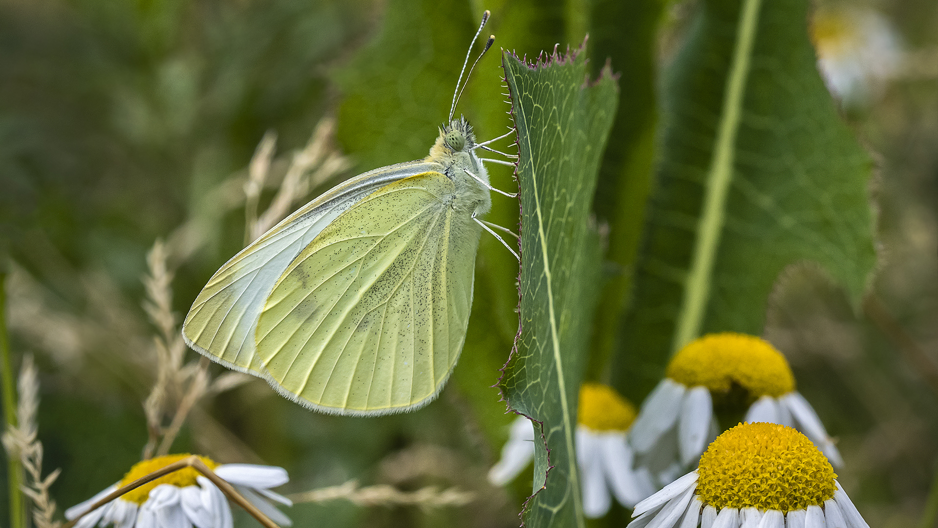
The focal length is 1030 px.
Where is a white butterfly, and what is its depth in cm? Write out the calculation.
Pixel: (359, 285)
Edges: (249, 372), (511, 132)
Apparent size = sqrt((511 - 249)^2 + (372 - 132)^2) = 355 px
Actual size ≈ 3.5 cm
Distance = focal length * actual size / apparent size = 1030 * 3.5 / 355 = 10.2 cm
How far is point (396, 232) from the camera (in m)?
0.103
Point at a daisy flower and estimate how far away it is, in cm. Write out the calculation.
Pixel: (718, 385)
Edges: (628, 432), (794, 380)
Apparent size = sqrt((794 - 628)^2 + (432 - 380)^2) = 174 px
Actual size ≈ 1.4 cm
Distance = focal length * actual size / apparent size = 1030 * 1.4 / 174 = 8.3 cm
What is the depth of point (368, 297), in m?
0.103
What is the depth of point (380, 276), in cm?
10.3
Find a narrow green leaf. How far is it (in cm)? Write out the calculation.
Pixel: (556, 260)
Edges: (549, 523), (560, 57)
Apparent size = sqrt((560 - 549)^2 + (523 - 57)^2) = 466 px
Actual size ≈ 3.6 cm
Distance = focal length * actual size / apparent size = 1030 * 3.6 / 466 = 8.0 cm
